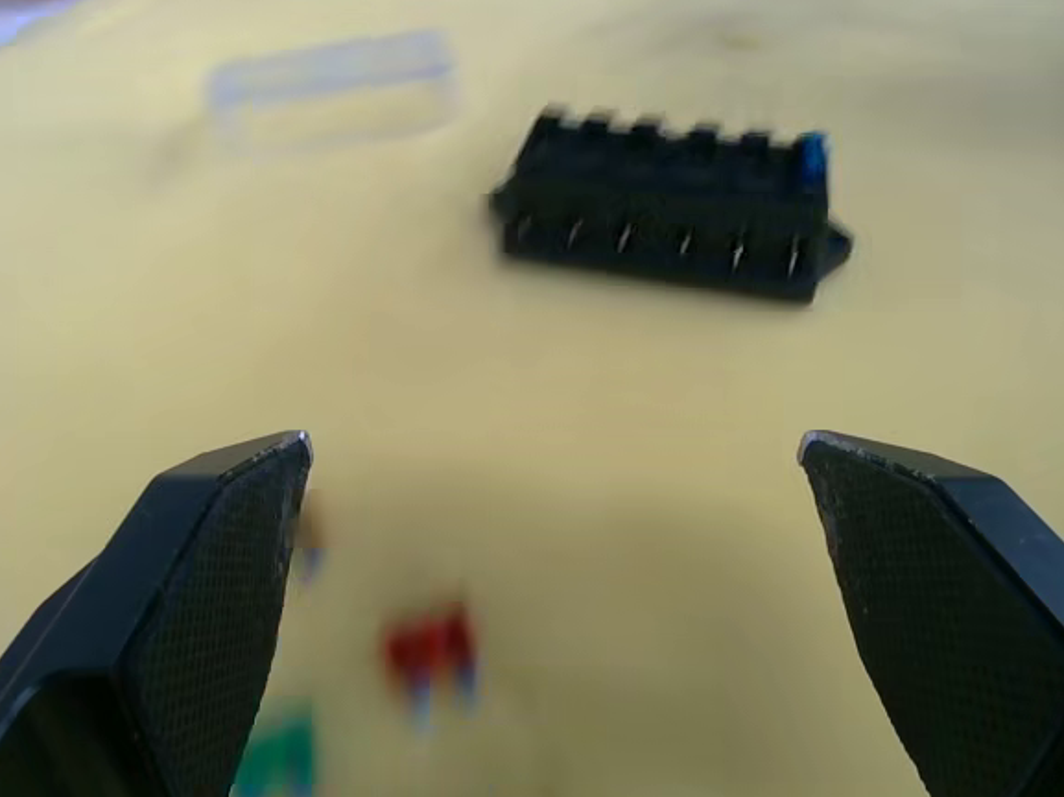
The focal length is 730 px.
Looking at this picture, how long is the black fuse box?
9.0 centimeters.
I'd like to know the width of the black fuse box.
4.2 centimeters.
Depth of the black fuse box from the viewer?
19.6 centimeters.
